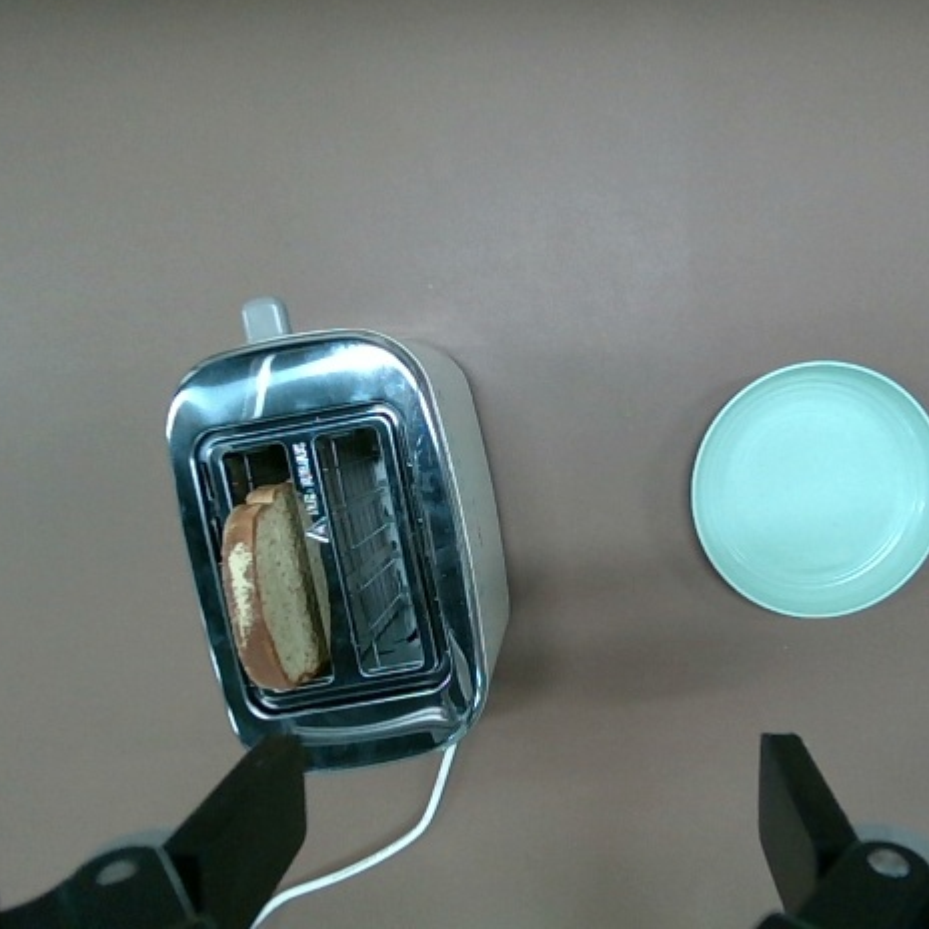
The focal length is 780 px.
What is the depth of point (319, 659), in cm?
43.7
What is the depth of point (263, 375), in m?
0.419
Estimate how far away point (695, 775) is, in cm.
63.7
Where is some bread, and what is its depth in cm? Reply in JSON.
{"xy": [277, 599], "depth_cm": 40.2}
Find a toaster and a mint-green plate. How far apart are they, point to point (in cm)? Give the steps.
Toaster: at (351, 417), depth ≈ 42.1 cm
Mint-green plate: at (819, 473), depth ≈ 60.9 cm
Difference in the image plane ≈ 31.4 cm
Depth difference = 60.9 − 42.1 = 18.8 cm
Straight-line distance = √(difference in the image plane² + depth difference²) = √(31.4² + 18.8²) = 36.6 cm
